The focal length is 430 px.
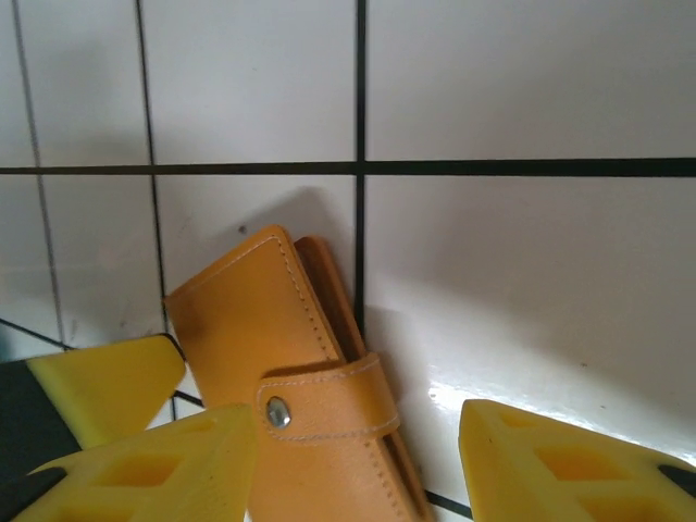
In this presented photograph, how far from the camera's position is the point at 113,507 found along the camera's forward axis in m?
0.058

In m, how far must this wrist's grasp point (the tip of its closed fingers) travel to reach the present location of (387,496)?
0.043

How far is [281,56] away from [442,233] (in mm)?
76

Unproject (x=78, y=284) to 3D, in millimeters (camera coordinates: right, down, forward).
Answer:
(-143, 10, 227)

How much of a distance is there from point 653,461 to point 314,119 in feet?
0.377

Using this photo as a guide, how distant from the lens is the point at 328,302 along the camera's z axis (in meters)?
0.133

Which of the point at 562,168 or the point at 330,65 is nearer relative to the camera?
the point at 562,168

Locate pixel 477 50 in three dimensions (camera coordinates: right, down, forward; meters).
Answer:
(0.032, -0.052, 0.104)

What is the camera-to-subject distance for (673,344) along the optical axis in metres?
0.093

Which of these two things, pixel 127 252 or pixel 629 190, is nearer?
pixel 629 190

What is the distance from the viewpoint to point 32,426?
10.1 cm

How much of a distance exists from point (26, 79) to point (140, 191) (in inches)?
4.16

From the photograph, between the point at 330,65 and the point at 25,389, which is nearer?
the point at 25,389

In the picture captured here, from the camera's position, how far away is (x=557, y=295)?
0.104 metres

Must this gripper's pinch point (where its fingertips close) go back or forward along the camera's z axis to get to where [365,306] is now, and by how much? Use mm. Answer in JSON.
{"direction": "forward", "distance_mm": 41}

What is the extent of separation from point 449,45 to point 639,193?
0.186ft

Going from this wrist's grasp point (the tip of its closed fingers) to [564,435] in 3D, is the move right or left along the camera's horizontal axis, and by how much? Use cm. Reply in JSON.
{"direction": "right", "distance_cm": 3.4}

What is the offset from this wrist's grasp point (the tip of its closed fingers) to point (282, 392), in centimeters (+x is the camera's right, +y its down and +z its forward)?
(-2.2, 0.4, 3.6)

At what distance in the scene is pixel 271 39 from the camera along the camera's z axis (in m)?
0.135

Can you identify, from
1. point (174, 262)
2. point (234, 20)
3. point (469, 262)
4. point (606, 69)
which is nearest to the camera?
point (606, 69)

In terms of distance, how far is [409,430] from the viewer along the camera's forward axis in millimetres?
133

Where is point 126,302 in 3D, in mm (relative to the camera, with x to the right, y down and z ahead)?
(-106, 18, 205)

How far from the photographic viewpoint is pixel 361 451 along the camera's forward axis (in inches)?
4.76

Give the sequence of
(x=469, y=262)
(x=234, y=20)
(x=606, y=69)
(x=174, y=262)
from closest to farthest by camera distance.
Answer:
1. (x=606, y=69)
2. (x=469, y=262)
3. (x=234, y=20)
4. (x=174, y=262)

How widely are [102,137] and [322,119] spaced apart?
0.120 meters

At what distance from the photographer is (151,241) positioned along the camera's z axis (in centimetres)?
18.6

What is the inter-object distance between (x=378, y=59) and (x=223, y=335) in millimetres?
98
